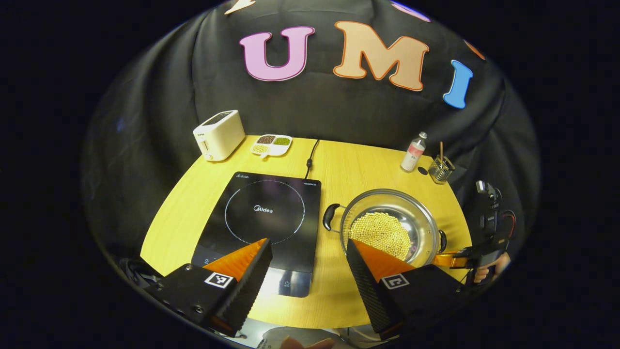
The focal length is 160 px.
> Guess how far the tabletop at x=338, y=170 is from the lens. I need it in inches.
about 21.4 in
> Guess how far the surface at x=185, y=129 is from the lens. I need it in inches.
about 21.2 in
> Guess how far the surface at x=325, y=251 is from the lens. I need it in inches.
about 12.4 in
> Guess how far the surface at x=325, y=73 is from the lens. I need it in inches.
about 17.1 in
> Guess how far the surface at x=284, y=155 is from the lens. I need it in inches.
about 23.3 in
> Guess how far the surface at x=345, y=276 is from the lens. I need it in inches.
about 10.5 in
